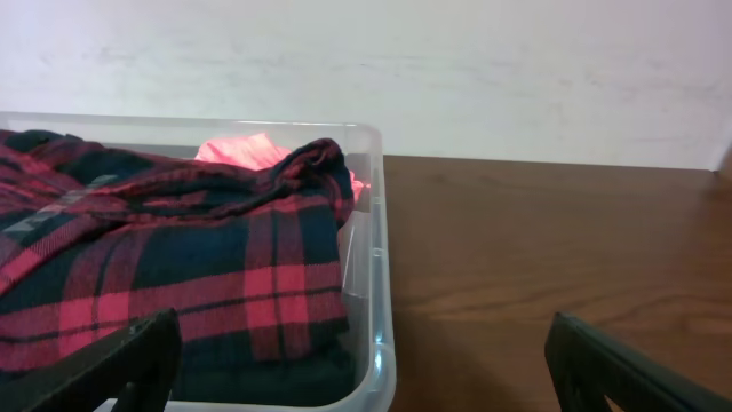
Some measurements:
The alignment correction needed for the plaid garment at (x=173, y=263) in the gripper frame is 9.1 centimeters left and 2.8 centimeters down.
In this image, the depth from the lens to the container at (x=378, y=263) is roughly 17.6 centimeters.
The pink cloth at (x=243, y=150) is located 25.7 centimeters from the end effector's fingertips.
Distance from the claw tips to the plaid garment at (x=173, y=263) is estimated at 12.3 centimeters.
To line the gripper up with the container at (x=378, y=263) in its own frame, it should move 0.7 centimeters right and 2.8 centimeters down.
